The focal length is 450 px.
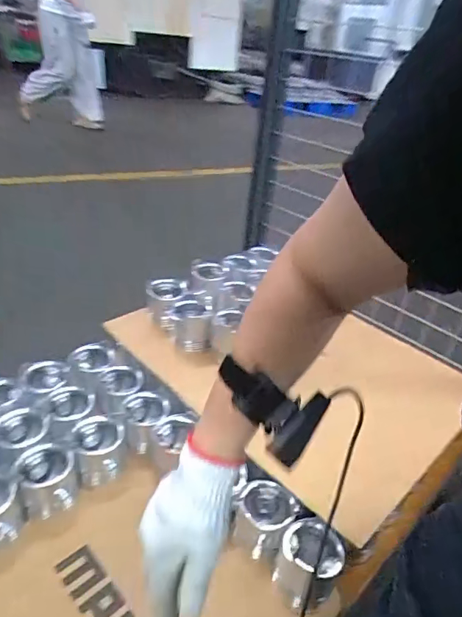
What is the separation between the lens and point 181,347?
88.6cm

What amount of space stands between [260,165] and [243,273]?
0.902 ft

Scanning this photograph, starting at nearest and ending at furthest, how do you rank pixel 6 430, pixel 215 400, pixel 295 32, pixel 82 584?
pixel 215 400
pixel 82 584
pixel 6 430
pixel 295 32

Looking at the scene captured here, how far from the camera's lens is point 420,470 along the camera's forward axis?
0.68m

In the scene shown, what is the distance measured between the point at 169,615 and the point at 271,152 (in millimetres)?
963

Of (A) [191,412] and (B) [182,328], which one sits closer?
(A) [191,412]

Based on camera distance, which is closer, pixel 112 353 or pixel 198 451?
pixel 198 451

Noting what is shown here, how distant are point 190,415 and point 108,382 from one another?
18.7 cm

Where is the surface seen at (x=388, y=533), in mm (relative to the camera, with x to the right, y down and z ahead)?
(242, 345, 698)

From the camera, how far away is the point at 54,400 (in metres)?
0.80

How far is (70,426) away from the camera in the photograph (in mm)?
761

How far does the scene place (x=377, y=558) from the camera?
2.223 ft

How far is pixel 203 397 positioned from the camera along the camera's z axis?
0.91 m

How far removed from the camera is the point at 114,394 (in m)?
0.82

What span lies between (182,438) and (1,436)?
0.29 metres

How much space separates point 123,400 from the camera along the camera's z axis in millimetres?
820

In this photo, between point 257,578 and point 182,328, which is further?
point 182,328

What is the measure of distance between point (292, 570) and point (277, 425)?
35.2 centimetres

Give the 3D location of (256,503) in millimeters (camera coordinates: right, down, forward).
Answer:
(39, 303, 707)

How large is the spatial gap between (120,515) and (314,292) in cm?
58.2

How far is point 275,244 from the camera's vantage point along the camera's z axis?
1.21 metres

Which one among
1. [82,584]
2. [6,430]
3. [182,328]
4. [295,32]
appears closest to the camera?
[82,584]

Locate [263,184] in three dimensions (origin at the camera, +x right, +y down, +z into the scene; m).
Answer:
(0.083, -0.314, 1.150)
